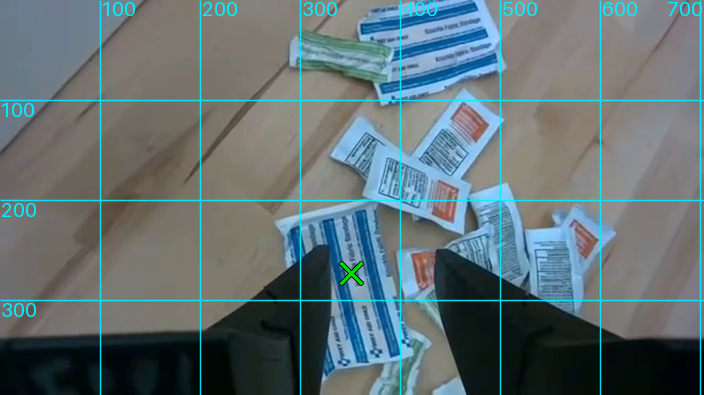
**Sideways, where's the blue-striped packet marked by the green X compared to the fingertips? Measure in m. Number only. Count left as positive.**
+0.012

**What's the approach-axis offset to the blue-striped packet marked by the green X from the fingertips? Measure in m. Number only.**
0.066

